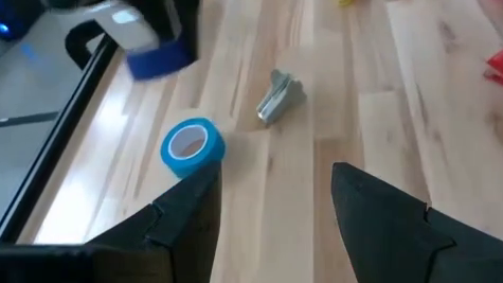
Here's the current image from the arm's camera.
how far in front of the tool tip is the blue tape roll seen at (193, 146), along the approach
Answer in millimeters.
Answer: 215mm
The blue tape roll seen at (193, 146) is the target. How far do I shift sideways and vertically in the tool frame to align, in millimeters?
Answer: 65mm to the left, 82mm down
